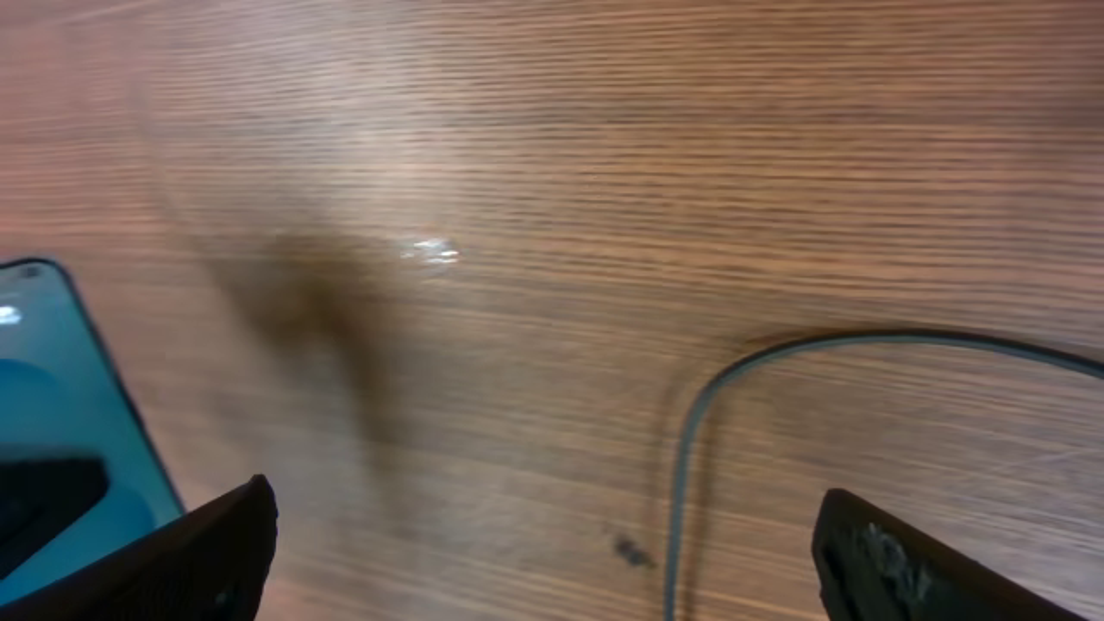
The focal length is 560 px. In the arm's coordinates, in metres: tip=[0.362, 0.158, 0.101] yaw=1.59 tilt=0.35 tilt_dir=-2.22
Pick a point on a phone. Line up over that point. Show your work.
Phone: pixel (66, 406)
Spot straight below the gripper: (635, 344)
Offset right in the image ≈ -0.176 m
Offset up in the image ≈ -0.018 m
Image right, in the arm's axes = (cos(yaw), sin(yaw)) = (cos(1.59), sin(1.59)) = (-0.019, 1.000)
Image up, in the arm's axes = (-sin(yaw), cos(yaw)) = (-1.000, -0.019)
Move = offset right × image right + offset up × image up = -0.176 × (-0.019, 1.000) + (-0.018) × (-1.000, -0.019) = (0.021, -0.176) m
Goal = tip + move = (0.362, 0.158) + (0.021, -0.176) = (0.383, -0.018) m
Length of the move = √(0.021² + (-0.176)²) = 0.177 m
Already lined up (within 0.02 m)? 0.177 ≥ 0.02, so no
